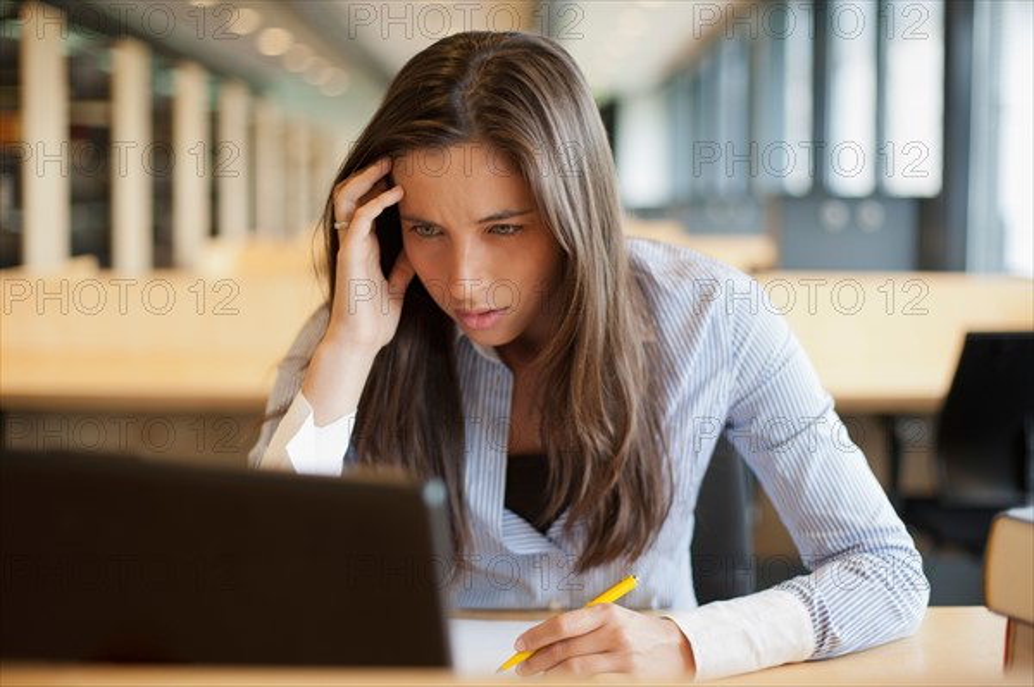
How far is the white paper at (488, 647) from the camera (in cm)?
124.2
